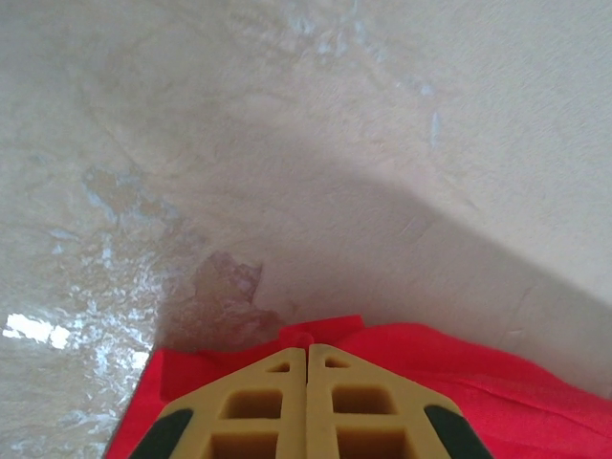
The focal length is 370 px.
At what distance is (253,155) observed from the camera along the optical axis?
13.5 centimetres

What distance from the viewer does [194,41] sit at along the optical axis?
0.391 feet

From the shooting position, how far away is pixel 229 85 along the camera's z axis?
0.126m

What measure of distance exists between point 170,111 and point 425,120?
9.9 cm

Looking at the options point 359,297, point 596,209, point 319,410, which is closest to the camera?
point 319,410

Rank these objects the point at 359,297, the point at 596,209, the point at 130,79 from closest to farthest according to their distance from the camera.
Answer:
the point at 130,79, the point at 359,297, the point at 596,209

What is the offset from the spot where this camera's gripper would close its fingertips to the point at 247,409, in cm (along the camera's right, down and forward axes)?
(-1.2, 0.2, -2.1)

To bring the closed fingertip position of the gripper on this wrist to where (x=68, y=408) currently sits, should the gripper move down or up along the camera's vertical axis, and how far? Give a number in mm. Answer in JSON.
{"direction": "down", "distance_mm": 35}

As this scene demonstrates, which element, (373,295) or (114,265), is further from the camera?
(373,295)

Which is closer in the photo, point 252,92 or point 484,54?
point 252,92

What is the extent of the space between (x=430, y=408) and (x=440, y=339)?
11.4 cm

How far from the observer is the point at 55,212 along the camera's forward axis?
0.120 meters

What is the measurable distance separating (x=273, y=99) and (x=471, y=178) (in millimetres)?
97

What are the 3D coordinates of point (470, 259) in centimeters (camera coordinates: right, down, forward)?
(8.3, 1.6, 18.2)

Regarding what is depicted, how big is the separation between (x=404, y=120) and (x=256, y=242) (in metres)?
0.077

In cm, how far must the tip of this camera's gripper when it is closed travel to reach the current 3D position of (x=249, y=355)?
6.5

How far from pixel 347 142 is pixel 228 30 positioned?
58mm

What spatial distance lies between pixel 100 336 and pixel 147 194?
0.056m

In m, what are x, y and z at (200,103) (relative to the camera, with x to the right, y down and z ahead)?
(-0.034, -0.041, 0.125)

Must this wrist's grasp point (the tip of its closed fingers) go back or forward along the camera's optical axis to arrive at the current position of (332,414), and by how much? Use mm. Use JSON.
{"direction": "back", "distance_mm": 32}

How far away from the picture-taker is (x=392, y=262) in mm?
168

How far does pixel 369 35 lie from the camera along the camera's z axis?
13.6 centimetres

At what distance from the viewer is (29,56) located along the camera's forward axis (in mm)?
107

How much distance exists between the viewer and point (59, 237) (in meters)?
0.123

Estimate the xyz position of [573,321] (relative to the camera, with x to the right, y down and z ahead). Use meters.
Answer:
(0.163, 0.057, 0.222)

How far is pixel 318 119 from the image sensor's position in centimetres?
13.9
